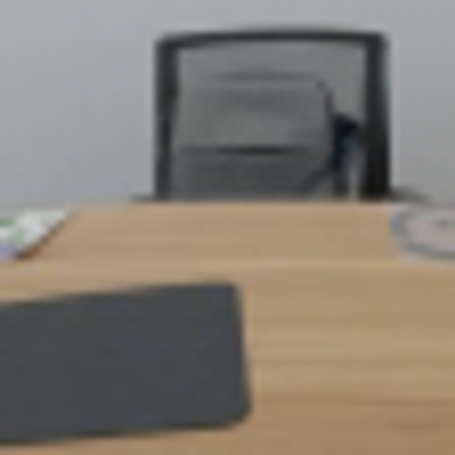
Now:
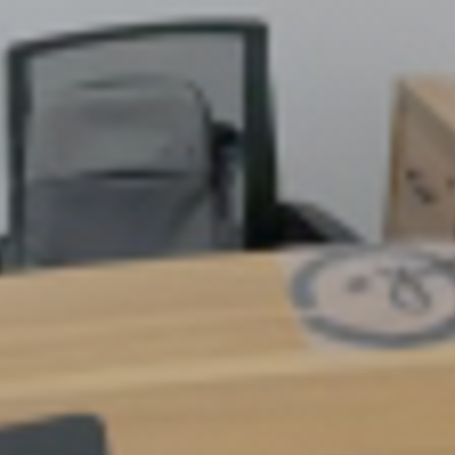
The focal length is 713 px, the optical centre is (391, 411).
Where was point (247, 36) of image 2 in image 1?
[369, 45]
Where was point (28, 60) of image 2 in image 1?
[176, 52]
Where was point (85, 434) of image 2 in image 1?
[222, 291]
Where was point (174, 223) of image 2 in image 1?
[297, 194]
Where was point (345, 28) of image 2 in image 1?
out of view
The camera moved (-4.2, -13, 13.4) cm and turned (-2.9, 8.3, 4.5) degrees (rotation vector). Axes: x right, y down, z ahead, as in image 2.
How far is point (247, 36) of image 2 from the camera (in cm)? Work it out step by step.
Same point in image 1: (369, 45)
Lens distortion: too large to triangulate
Depth ≈ 99.5 cm
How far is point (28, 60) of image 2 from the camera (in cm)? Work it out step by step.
Same point in image 1: (176, 52)
Lens distortion: too large to triangulate
Depth ≈ 89.6 cm
